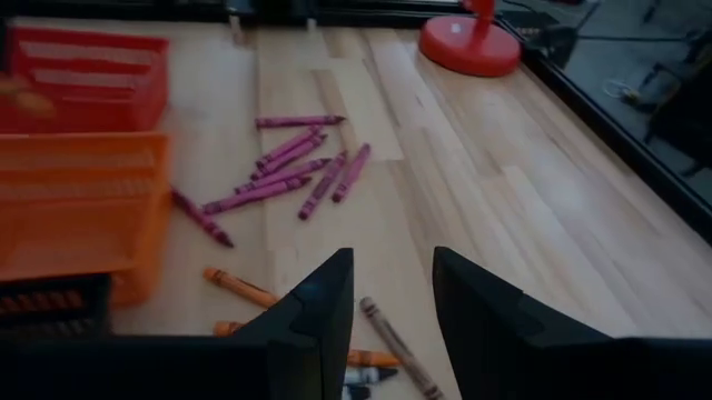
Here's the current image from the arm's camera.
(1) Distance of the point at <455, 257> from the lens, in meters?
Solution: Measured from the camera, the point at <455, 257> is 0.097 metres away.
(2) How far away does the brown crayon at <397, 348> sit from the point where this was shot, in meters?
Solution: The brown crayon at <397, 348> has a depth from the camera of 0.223 metres.
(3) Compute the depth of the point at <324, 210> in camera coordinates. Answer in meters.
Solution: The point at <324, 210> appears at a camera distance of 0.298 metres.
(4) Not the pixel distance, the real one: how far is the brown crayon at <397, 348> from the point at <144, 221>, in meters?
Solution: The distance from the brown crayon at <397, 348> to the point at <144, 221> is 0.166 metres.
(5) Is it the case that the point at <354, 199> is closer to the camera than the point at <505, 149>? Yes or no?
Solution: Yes.
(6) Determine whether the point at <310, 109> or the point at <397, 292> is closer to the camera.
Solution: Comparing how far the point at <310, 109> and the point at <397, 292> are from the camera, the nearer is the point at <397, 292>.
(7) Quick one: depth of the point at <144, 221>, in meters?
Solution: The distance from the camera to the point at <144, 221> is 0.200 metres.
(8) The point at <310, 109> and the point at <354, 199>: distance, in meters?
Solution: Measured in 3D, the distance from the point at <310, 109> to the point at <354, 199> is 0.137 metres.
